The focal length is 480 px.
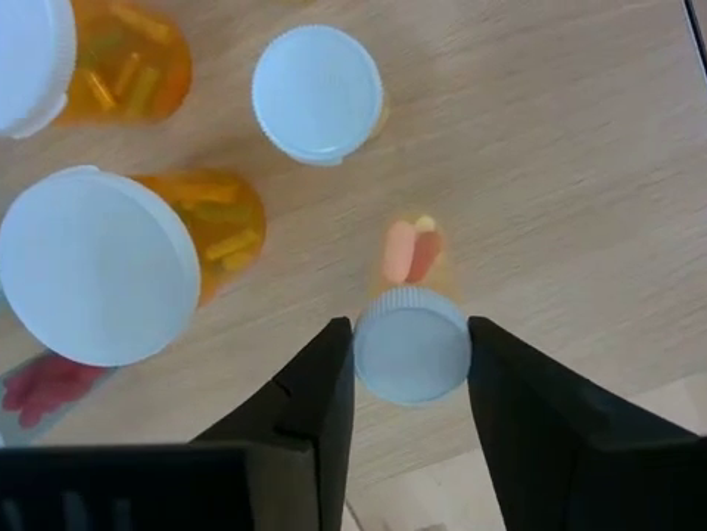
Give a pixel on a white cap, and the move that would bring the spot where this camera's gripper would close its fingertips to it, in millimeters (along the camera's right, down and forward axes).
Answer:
[410, 342], offset (-4, -2, -11)

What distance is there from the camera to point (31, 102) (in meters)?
0.10

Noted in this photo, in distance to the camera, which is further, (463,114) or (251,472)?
(463,114)

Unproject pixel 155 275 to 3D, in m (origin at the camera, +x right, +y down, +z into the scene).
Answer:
(-0.043, 0.002, 0.108)

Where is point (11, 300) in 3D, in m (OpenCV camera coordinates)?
(-0.080, 0.008, 0.115)

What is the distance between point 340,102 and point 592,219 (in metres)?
0.10

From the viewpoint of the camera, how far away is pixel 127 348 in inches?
4.48

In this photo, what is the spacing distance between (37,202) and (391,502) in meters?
0.22

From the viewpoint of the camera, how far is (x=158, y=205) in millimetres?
105

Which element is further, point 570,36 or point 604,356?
point 604,356

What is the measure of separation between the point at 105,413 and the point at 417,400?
157 mm

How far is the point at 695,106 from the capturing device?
0.14m

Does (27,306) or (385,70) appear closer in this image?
(27,306)

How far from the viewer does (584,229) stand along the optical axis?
0.16 metres

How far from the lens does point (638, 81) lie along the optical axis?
0.14 metres

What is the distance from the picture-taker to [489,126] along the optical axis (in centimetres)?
15.1

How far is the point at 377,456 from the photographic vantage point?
7.48 inches

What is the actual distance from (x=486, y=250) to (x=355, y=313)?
0.05 m
